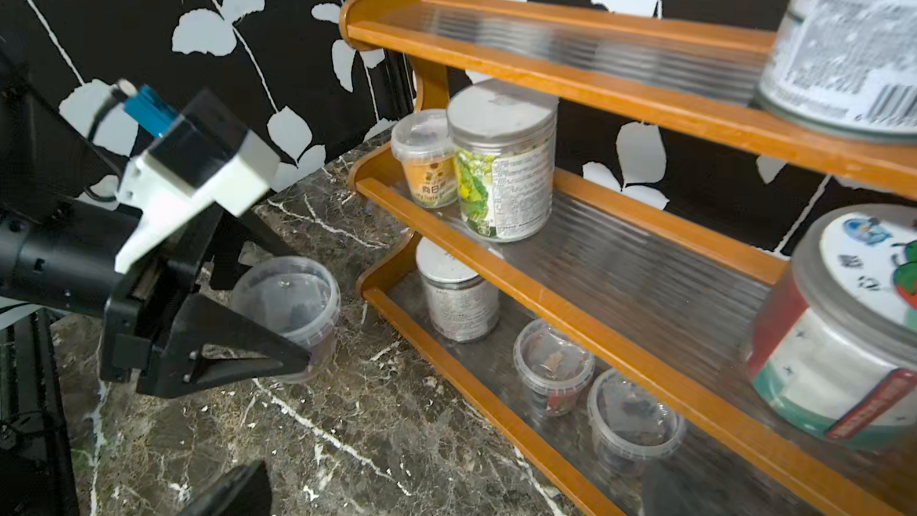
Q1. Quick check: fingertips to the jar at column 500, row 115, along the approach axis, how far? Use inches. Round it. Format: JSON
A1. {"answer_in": 9}

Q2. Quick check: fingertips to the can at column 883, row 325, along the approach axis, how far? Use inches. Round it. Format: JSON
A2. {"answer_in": 3}

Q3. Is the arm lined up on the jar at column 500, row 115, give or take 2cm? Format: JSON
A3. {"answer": false}

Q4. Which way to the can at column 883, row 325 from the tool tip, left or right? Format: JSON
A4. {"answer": "right"}

